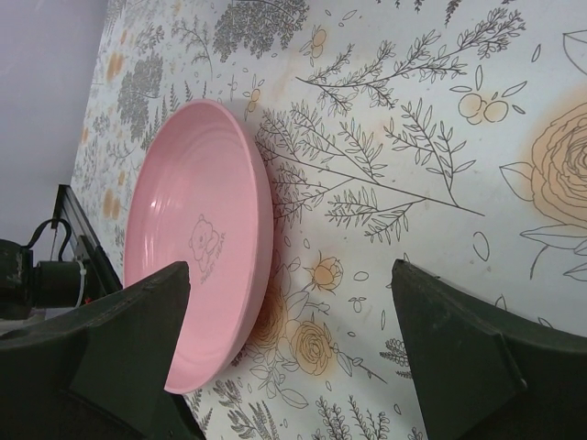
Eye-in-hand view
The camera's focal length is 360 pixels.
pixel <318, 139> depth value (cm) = 19.7
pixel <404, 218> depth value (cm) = 15.4
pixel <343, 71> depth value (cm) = 18.9
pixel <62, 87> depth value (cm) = 63.3
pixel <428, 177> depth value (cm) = 14.8
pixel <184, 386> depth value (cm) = 22.2
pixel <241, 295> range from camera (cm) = 22.7
